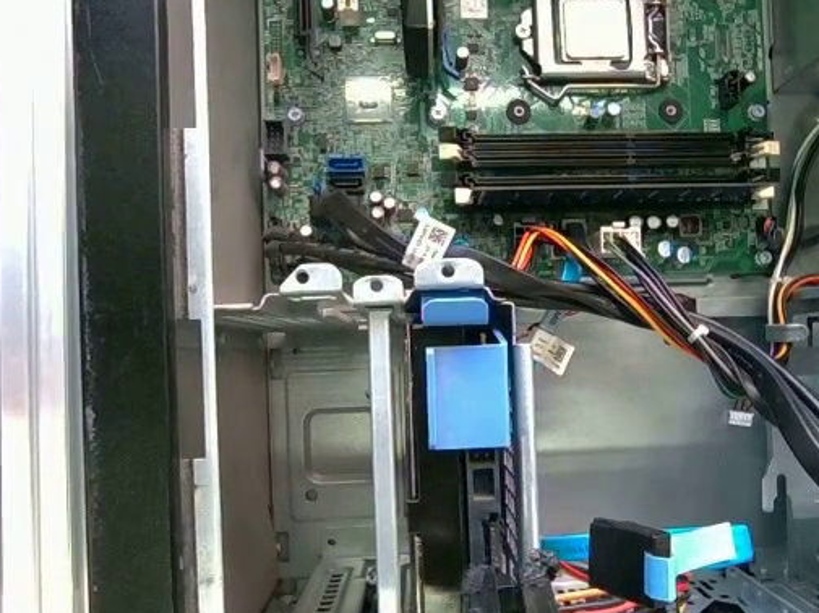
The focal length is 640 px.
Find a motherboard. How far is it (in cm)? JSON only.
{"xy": [495, 91], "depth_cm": 30.6}
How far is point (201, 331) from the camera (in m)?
0.147
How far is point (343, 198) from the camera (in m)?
0.249
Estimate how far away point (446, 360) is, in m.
0.162
